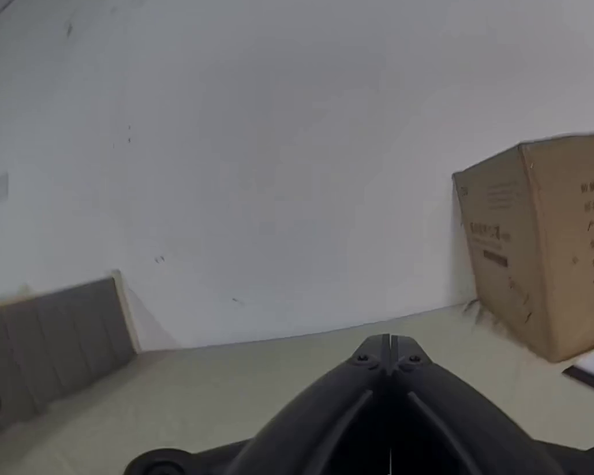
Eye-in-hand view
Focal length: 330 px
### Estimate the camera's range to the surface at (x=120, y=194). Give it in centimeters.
The distance between the lens and the surface at (x=120, y=194) is 143.1cm.

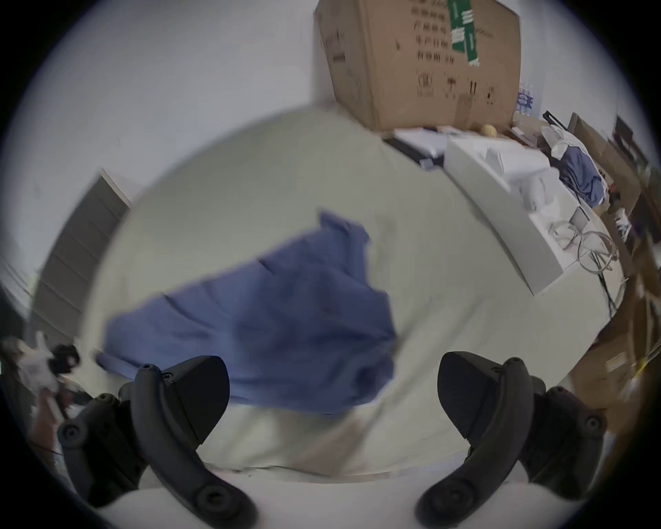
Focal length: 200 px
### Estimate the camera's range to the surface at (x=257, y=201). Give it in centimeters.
The distance between the lens and the surface at (x=257, y=201) is 35.1cm.

